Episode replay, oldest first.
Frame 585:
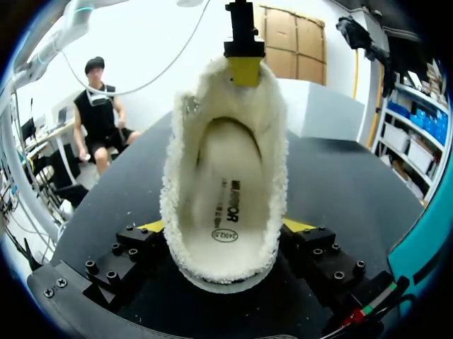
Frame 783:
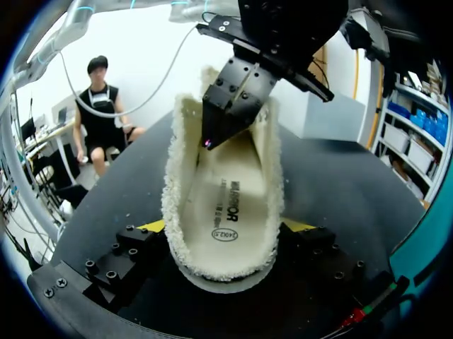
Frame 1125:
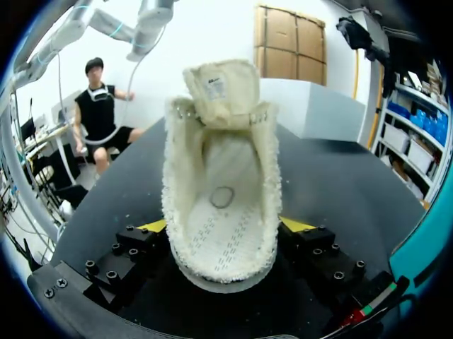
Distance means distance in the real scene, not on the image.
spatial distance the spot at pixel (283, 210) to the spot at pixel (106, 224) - 0.19 meters
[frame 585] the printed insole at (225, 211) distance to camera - 0.10 meters
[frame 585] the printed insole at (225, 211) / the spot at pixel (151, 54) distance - 1.68 meters
